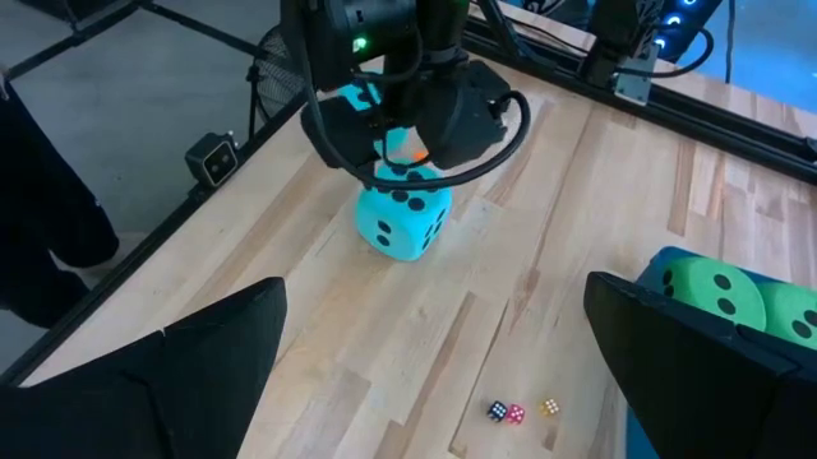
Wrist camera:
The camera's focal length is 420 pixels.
Q1. From the camera's view, which of the two is not the rightmost: the teal die at (401, 217) or the green die at (707, 284)?
A1. the teal die

Q2. Turning the image 90 degrees counterclockwise, in which half would the green die at (707, 284) land, top or bottom?
A2. top

Q3. If you swept your eyes down from the top edge of the picture, which of the green die at (707, 284) or the dice at (498, 409) would you come to first?
A3. the green die

